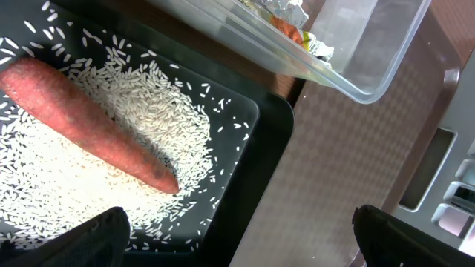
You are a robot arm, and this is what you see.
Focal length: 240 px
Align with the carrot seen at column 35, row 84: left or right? Left
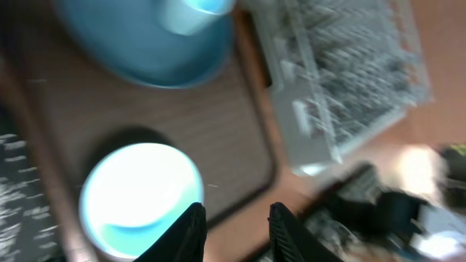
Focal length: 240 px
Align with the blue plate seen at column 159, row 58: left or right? Left
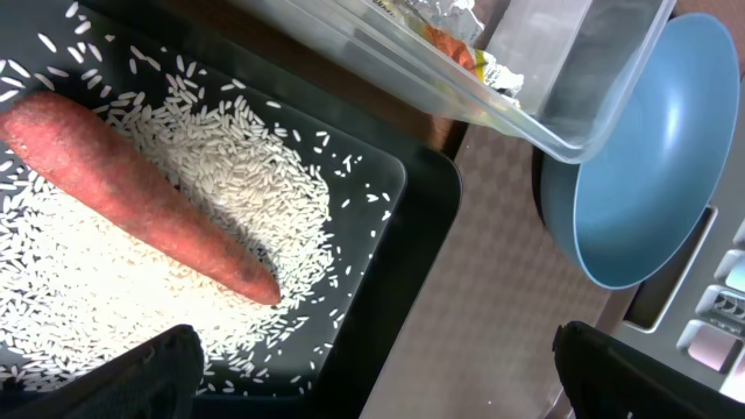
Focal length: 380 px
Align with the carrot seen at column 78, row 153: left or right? Left
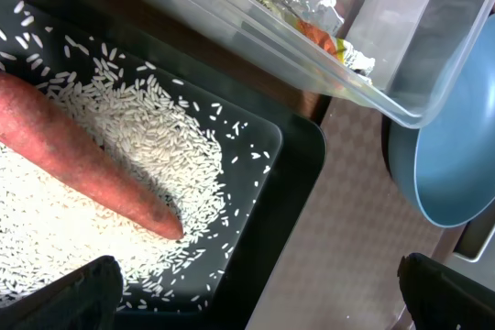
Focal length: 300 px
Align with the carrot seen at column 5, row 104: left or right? Left
